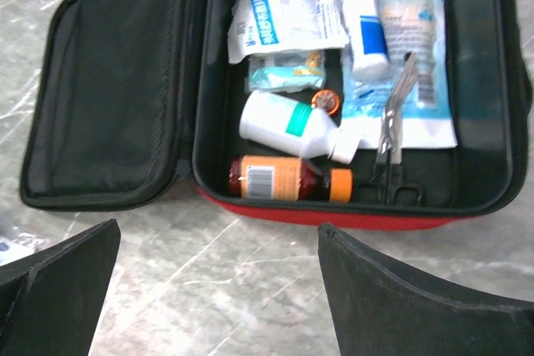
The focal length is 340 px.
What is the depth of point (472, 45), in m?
0.28
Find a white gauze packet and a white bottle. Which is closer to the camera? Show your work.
White gauze packet: at (277, 25), depth ≈ 32.1 cm
White bottle: at (292, 127), depth ≈ 28.2 cm
Depths: 28.2 < 32.1
Answer: white bottle
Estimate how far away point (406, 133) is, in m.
0.29
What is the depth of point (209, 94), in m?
0.28
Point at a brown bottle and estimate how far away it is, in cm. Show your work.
Pixel: (267, 178)
Opposite edges: (229, 176), (351, 182)
Span in pixels = √((351 − 229)² + (182 − 176)²) = 122 px
Real span ≈ 9.9 cm
Distance from the camera = focal length × real span ÷ span in pixels = 340 × 9.9 ÷ 122 = 27.6 cm
